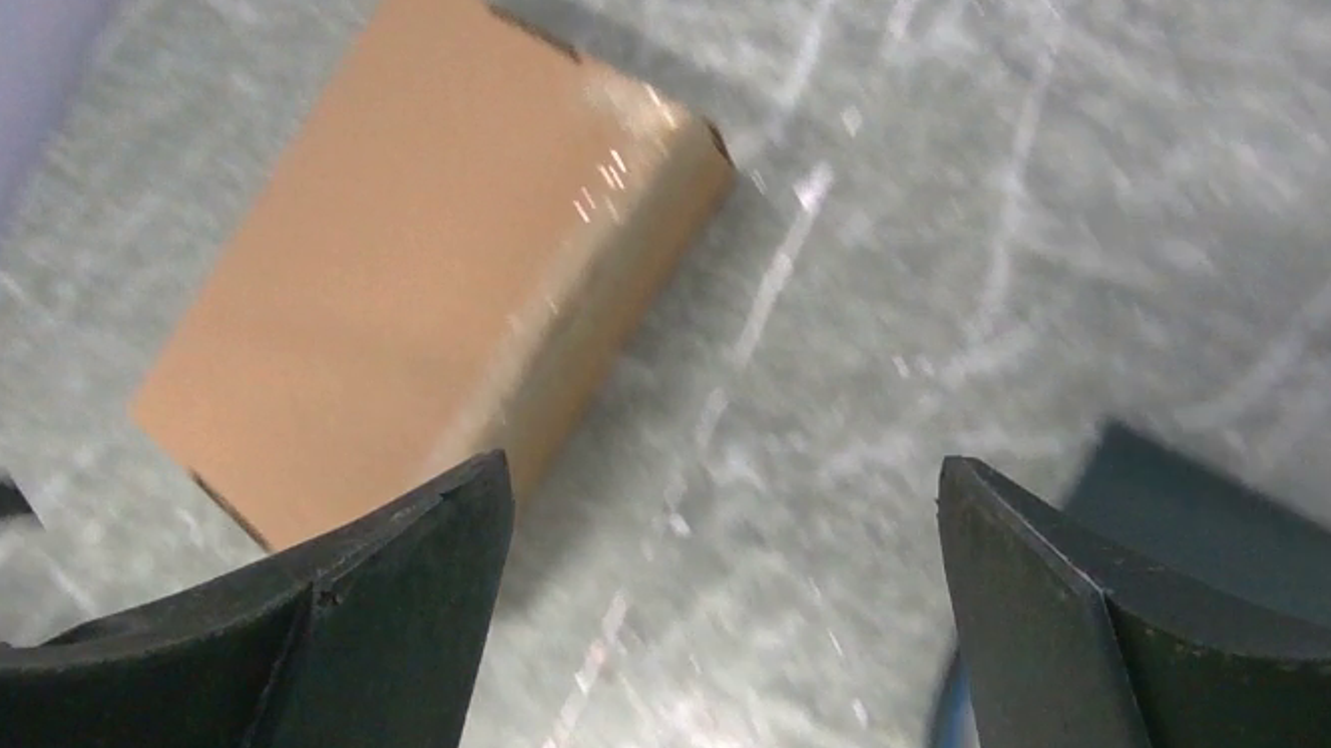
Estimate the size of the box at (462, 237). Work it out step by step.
True size ~ 25.4 cm
Endpoints: (266, 544), (579, 56)
Size in the image = sqrt((579 - 266)**2 + (544 - 56)**2) = 580 px
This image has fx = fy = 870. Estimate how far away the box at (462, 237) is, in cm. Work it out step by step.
Distance from the camera = focal length * true size / size in the image = 870 * 25.4 / 580 = 38.1 cm
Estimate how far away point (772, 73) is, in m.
0.417
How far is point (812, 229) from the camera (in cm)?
39.8
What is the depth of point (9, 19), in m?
0.539
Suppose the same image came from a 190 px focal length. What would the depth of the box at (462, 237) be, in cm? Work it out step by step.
Distance from the camera = focal length * true size / size in the image = 190 * 25.4 / 580 = 8.3 cm
